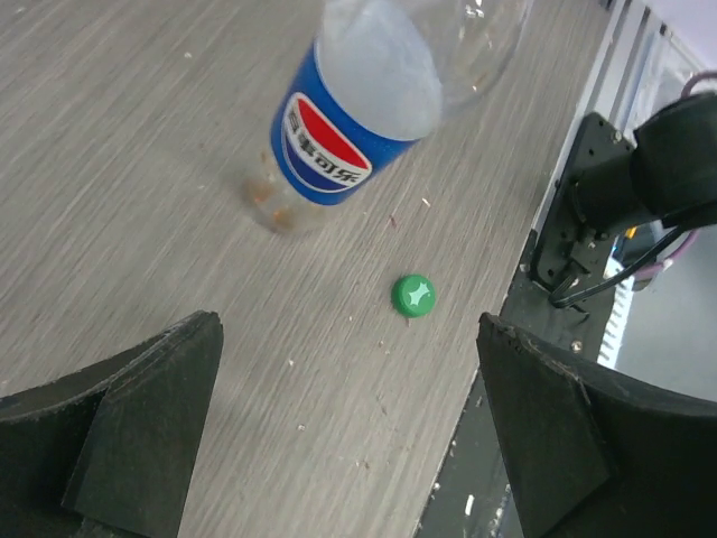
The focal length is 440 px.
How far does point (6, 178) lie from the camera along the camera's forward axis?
23.3 cm

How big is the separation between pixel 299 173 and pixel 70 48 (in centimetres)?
17.0

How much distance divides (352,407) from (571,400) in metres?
0.212

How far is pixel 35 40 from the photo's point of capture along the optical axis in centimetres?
25.2

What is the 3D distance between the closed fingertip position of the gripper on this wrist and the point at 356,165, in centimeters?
8.1

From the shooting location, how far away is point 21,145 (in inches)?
9.39

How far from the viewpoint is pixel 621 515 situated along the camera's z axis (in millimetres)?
74

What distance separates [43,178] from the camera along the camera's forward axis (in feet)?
0.786

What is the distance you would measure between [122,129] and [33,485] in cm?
24.9

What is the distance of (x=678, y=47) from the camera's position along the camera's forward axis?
0.538m

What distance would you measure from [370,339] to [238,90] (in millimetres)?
190

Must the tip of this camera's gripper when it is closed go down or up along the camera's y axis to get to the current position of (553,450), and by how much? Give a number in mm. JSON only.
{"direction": "down", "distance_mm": 20}

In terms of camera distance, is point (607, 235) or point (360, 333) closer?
point (360, 333)

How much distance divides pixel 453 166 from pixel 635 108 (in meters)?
0.274

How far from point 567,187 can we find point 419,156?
0.485ft

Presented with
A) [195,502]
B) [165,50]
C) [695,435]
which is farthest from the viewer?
[165,50]

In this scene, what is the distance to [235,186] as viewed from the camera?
0.282 m

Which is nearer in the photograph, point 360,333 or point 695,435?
point 695,435

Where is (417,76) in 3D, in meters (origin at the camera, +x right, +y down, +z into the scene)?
(0.020, -0.067, 0.151)

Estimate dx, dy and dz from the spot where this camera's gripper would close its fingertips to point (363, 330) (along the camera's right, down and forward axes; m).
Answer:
(0.006, 0.021, 0.148)

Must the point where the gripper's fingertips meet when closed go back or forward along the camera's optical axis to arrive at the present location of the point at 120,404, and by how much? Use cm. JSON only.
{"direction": "back", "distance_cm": 6.4}

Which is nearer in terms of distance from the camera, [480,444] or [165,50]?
[165,50]

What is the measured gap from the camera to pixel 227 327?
26.3cm

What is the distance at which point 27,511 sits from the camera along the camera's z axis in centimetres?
6.4

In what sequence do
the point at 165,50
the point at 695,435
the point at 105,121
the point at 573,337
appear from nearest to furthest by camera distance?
the point at 695,435 < the point at 105,121 < the point at 165,50 < the point at 573,337

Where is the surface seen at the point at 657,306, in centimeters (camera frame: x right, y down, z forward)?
(28.9, 3.4, 42.3)

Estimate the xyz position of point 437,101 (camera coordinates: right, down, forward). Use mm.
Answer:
(28, -62, 160)
